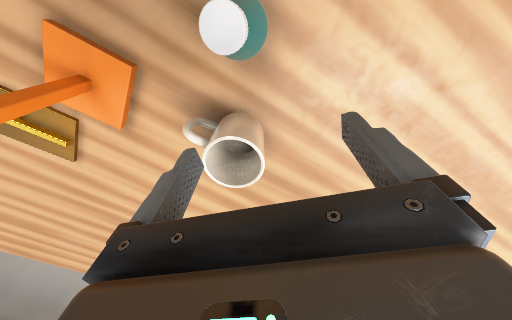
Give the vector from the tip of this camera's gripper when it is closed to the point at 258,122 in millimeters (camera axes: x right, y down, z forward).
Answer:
(-4, -41, 134)

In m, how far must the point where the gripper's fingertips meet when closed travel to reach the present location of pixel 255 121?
0.133

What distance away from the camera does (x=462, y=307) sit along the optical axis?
34 millimetres

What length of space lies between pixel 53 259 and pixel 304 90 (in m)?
0.781

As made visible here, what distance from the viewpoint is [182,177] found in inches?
5.12

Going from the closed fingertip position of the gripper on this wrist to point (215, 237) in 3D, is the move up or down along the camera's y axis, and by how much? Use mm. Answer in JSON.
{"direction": "down", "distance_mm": 37}

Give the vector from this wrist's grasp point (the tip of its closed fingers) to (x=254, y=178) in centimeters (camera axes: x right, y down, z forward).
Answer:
(-1.0, 3.7, 10.0)

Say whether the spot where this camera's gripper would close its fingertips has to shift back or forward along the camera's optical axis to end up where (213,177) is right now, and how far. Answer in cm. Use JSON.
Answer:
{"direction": "forward", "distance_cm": 10.0}

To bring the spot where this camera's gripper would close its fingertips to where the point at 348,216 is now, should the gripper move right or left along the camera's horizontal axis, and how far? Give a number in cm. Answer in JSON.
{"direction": "right", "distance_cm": 1.8}

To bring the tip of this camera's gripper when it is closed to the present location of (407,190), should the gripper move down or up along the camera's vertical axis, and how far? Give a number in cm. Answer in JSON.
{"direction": "down", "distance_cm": 2.2}

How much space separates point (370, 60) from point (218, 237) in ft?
0.915

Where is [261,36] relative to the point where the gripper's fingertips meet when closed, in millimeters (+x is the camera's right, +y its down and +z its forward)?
(-3, -92, 16)

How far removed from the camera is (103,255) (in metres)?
0.068

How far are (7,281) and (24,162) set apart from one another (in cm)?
185.1

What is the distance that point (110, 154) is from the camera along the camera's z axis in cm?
34.0

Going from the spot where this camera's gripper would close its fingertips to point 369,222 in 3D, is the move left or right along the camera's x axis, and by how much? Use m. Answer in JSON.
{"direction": "right", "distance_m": 0.022}

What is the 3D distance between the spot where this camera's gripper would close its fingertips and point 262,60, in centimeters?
14.8

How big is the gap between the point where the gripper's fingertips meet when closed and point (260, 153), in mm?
76

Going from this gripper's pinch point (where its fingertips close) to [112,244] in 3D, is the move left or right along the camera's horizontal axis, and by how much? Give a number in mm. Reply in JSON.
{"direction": "left", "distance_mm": 60}

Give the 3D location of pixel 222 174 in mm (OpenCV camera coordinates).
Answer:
(-45, 20, 268)
